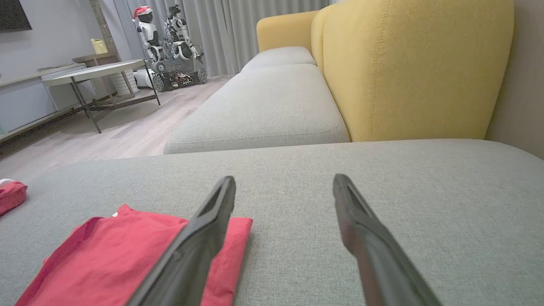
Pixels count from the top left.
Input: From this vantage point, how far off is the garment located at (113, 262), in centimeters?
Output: 23.9 cm from the camera.
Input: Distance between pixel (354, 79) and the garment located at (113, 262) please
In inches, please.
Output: Close to 24.7 in.
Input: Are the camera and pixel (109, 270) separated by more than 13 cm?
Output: yes
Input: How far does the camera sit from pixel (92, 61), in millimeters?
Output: About 2619 mm from the camera.
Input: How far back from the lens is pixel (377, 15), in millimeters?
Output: I'd estimate 513 mm.
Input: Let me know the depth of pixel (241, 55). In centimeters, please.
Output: The depth is 371.3 cm.
